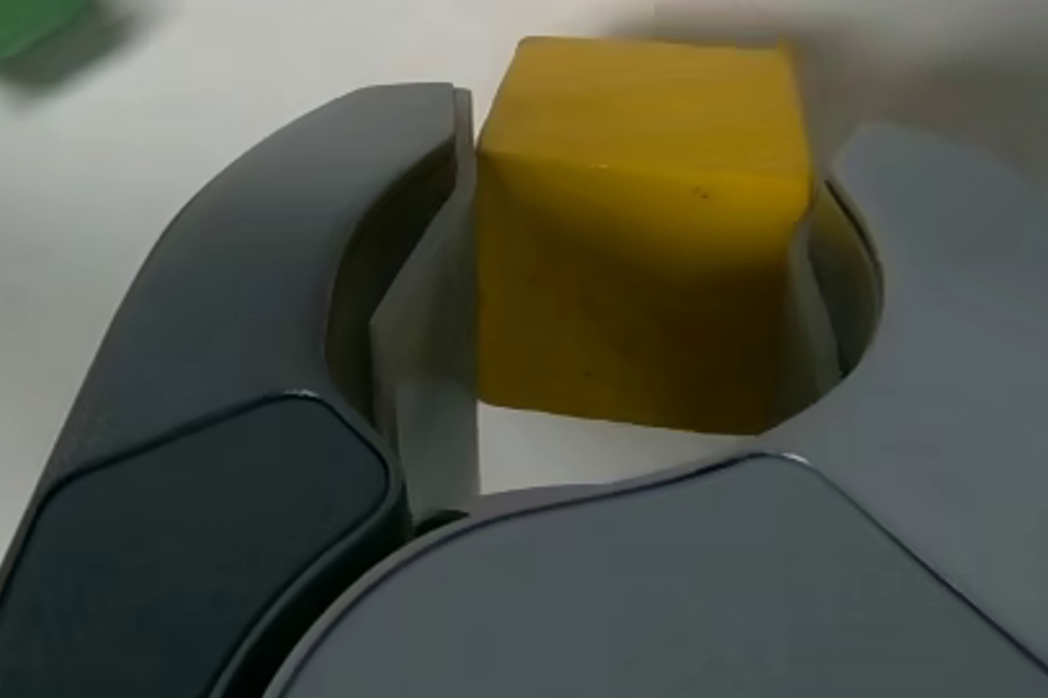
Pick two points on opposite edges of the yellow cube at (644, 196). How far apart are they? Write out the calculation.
Real size ~ 4.9 cm
Endpoints: (631, 422), (653, 44)
Size in pixels = sqrt((653 - 631)**2 + (422 - 44)**2) = 379 px
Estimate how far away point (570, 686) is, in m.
0.055
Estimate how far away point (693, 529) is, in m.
0.062
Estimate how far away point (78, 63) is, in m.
0.205
